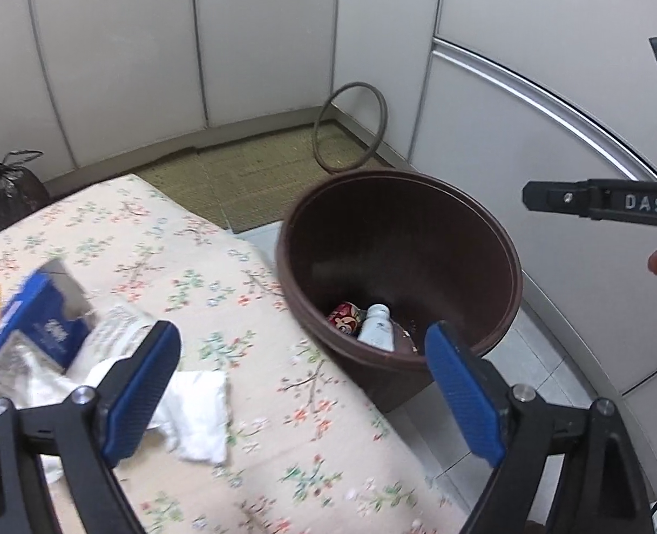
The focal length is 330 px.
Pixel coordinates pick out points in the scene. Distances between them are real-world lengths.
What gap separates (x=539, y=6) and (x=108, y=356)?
2.292ft

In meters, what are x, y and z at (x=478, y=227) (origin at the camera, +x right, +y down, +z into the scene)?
(0.182, -0.044, 0.372)

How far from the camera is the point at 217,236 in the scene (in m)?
0.346

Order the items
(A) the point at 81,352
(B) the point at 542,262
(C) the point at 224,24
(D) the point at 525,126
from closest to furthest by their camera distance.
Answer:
1. (A) the point at 81,352
2. (D) the point at 525,126
3. (B) the point at 542,262
4. (C) the point at 224,24

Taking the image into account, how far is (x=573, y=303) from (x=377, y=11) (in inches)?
29.80

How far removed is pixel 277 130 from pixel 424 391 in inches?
33.37

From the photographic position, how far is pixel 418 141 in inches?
27.97

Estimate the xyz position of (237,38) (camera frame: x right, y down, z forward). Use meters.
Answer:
(-0.221, -0.576, 0.675)

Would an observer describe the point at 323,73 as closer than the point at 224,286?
No

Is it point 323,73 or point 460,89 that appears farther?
point 323,73

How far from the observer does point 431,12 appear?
1.627 feet

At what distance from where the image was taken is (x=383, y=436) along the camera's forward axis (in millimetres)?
230

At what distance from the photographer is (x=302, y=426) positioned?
0.230 meters

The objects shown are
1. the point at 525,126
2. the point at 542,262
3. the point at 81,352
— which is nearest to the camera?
the point at 81,352

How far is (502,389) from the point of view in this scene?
0.077 meters

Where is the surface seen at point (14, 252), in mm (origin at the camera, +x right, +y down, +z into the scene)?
(-408, -7, 290)

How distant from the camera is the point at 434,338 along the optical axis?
10.6 cm

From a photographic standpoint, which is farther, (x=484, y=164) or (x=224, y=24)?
(x=224, y=24)

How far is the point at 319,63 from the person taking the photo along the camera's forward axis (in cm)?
84.2

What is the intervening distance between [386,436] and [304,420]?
0.210 ft

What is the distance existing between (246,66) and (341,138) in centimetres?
37.4

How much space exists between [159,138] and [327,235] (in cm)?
65.4

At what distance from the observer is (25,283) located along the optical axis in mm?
176
